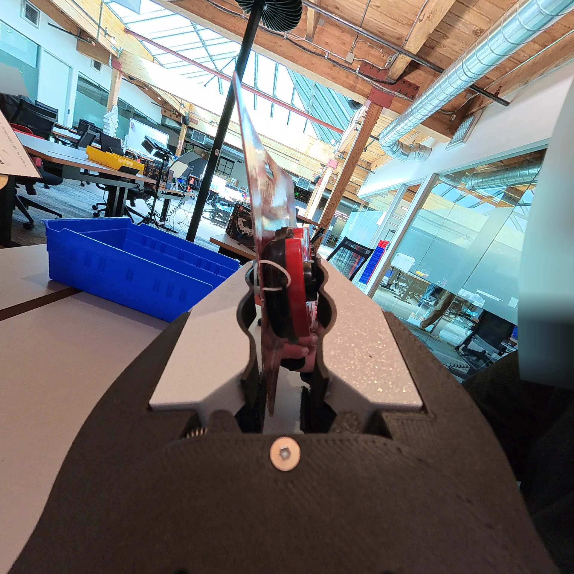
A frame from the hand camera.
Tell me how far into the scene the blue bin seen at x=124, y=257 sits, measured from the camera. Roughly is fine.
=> 39 centimeters.
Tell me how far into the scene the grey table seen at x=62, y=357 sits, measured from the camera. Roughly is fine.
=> 29 centimeters.
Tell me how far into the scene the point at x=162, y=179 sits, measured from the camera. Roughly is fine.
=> 288 centimeters.
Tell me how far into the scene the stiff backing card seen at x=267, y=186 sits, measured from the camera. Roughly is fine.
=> 12 centimeters.
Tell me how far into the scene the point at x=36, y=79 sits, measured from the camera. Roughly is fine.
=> 484 centimeters.
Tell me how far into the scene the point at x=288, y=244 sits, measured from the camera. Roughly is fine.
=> 12 centimeters.
